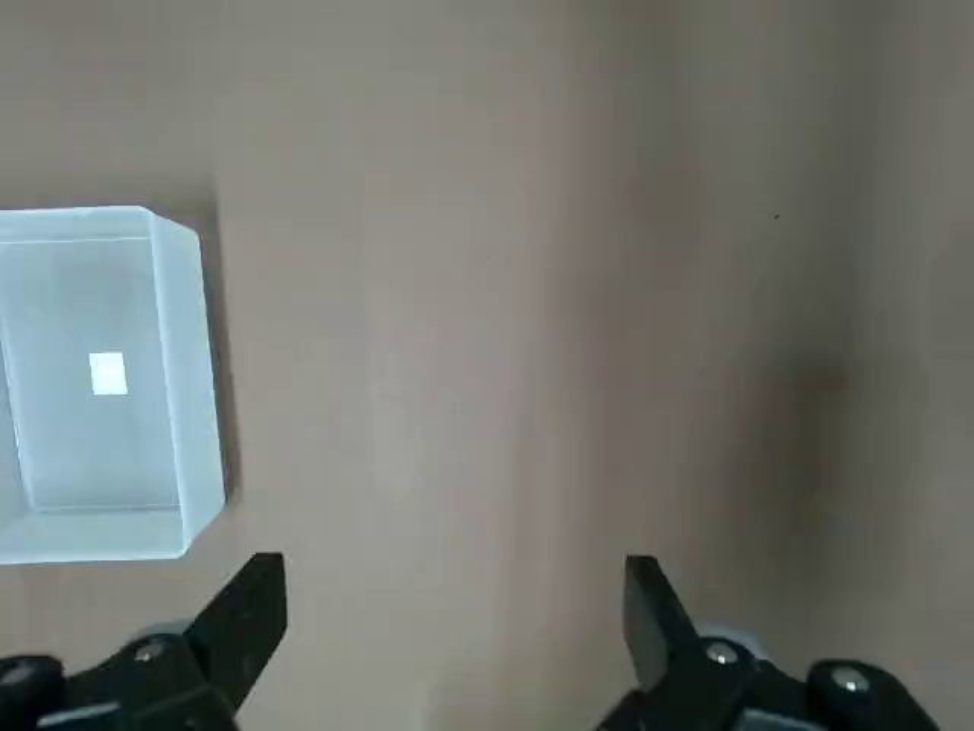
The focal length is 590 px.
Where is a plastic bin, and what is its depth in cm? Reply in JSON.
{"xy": [110, 437], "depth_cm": 63.6}
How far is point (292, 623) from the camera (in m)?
0.67
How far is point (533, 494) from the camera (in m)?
0.64
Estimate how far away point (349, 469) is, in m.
0.64
